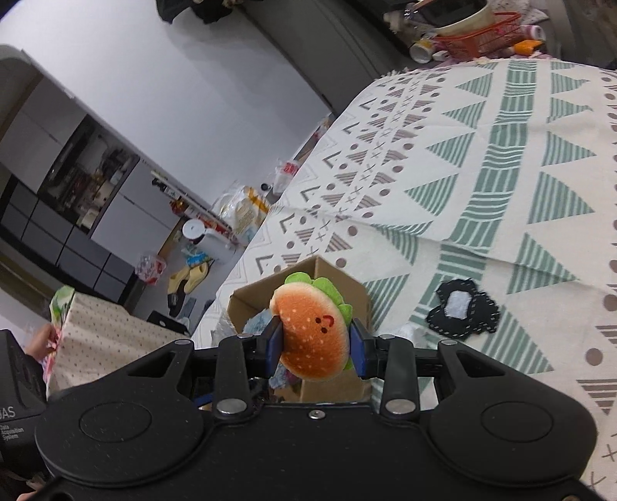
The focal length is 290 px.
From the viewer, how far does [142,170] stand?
6.679ft

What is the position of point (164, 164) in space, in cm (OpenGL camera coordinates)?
(-70.5, 41.6, -116.2)

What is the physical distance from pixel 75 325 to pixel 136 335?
209 mm

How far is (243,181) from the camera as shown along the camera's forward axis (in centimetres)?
140.9

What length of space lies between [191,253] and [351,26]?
1.513 meters

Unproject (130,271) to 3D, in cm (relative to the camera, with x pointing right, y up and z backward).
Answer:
(-196.5, -17.8, -258.5)

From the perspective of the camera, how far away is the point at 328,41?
1.092 metres

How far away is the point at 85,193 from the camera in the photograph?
2.050m

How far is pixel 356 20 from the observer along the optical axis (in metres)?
0.554

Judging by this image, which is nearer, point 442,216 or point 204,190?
point 442,216

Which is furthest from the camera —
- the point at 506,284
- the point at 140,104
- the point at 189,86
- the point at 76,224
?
the point at 76,224

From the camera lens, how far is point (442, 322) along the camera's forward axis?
0.783 feet

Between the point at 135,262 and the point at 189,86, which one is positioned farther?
the point at 135,262

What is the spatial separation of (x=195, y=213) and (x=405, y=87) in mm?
1585

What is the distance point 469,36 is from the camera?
36.1 cm

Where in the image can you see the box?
(270, 287)

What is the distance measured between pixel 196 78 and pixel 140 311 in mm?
1968

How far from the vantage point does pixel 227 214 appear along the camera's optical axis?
48.81 inches
